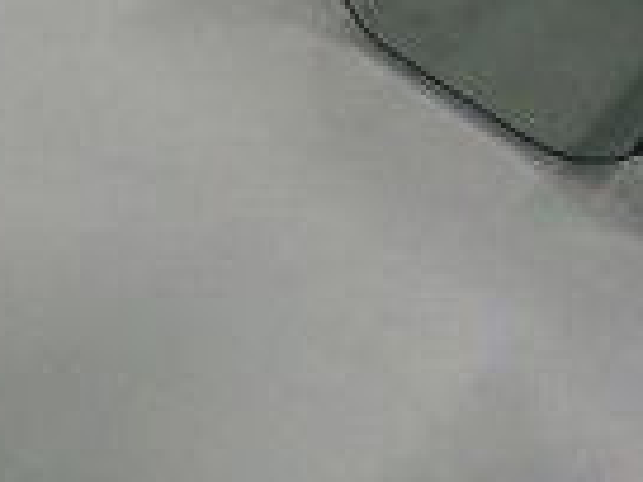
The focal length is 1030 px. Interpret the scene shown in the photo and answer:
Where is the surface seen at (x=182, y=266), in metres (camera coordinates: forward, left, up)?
(0.148, 0.021, -0.004)

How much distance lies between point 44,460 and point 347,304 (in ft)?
0.16

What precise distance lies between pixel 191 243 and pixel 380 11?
0.06m

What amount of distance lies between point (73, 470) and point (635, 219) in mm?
101

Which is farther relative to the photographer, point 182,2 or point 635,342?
point 182,2

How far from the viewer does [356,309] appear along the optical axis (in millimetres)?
151

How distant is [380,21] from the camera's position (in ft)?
0.59

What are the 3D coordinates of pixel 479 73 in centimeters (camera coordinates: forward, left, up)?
(17.6, -2.5, 2.8)

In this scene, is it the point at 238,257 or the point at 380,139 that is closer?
the point at 238,257

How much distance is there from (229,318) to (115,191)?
0.090 feet

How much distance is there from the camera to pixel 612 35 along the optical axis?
0.16m

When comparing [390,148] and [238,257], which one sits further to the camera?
[390,148]

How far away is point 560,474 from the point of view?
0.14 meters

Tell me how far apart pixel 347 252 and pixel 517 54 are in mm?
43

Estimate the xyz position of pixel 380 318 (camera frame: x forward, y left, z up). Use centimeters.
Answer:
(15.1, -0.8, -1.1)

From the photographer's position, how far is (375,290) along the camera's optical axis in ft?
0.51

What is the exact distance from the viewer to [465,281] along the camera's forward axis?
0.16 m

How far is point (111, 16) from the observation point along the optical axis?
17.7cm

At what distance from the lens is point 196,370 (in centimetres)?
13.8

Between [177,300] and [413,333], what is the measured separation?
3.4cm

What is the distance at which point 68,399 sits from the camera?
0.429 feet
